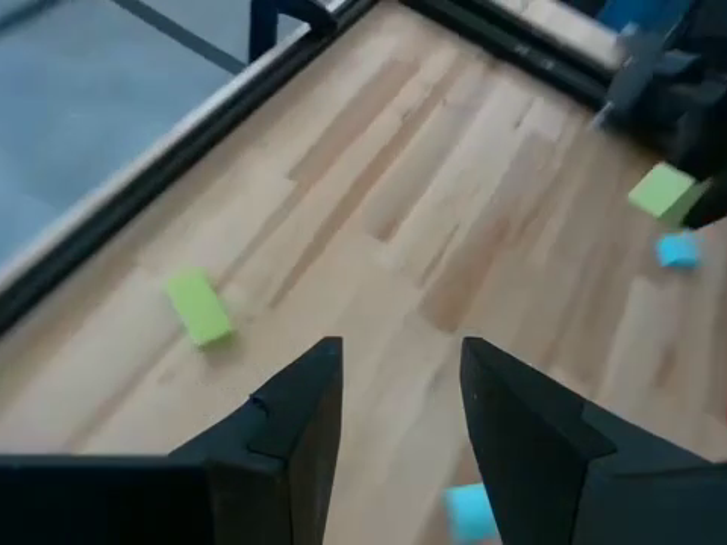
The width of the green block @ (191, 292) is 1.2 in.
